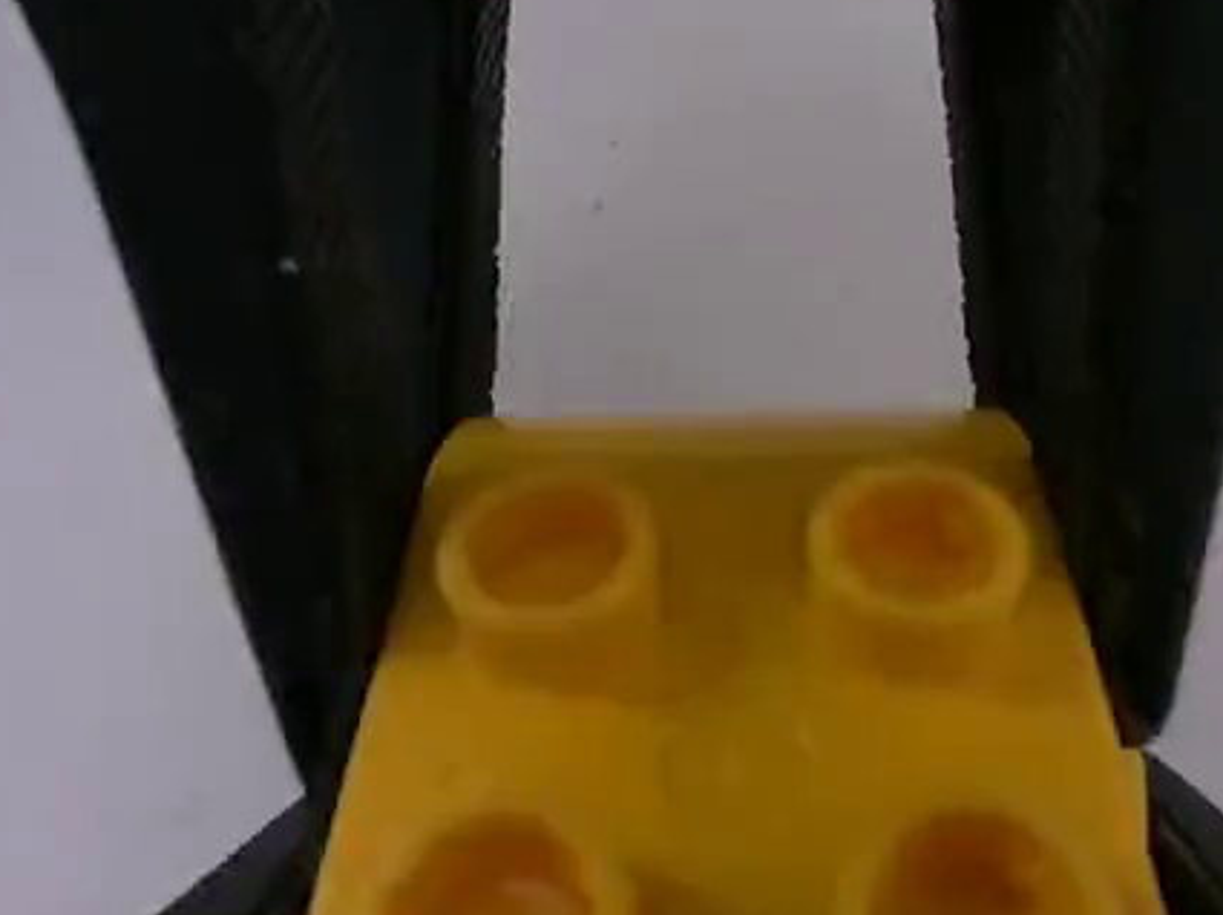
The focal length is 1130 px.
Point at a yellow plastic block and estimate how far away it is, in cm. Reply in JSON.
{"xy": [740, 784], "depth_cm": 5.0}
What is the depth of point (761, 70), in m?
0.208
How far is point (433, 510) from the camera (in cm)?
6.2
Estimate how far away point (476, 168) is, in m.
0.084
